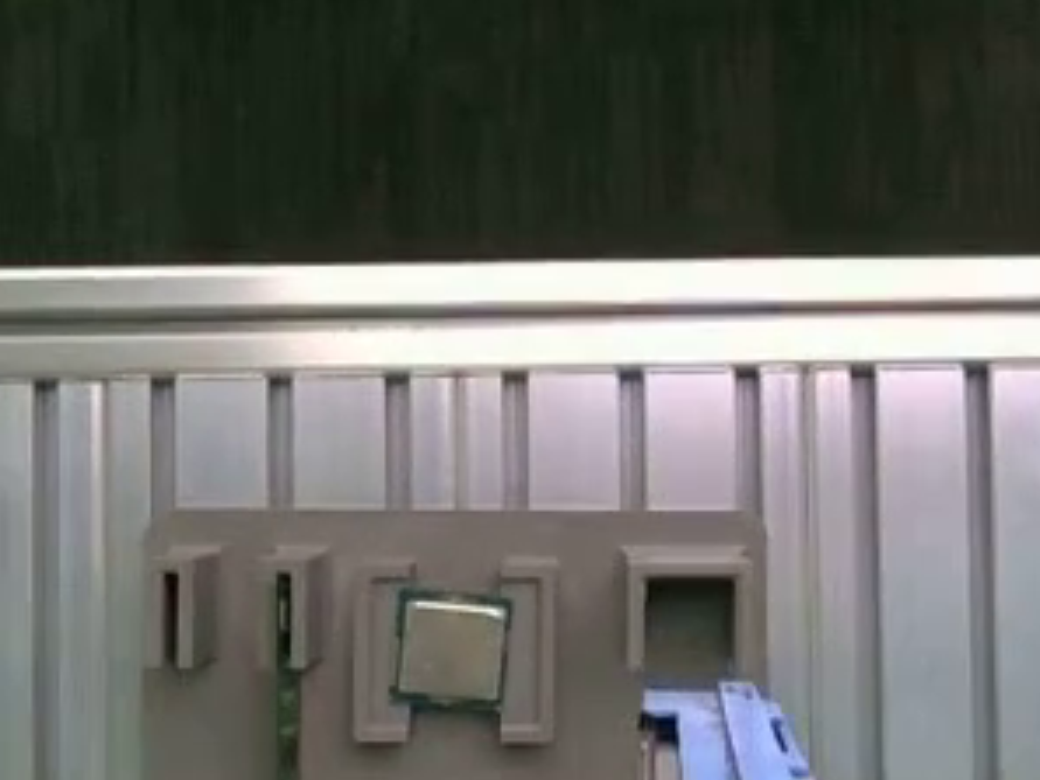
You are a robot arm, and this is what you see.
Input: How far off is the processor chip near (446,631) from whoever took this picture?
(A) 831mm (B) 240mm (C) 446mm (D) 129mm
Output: (C)
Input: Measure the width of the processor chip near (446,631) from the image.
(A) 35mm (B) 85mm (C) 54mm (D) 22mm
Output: (A)
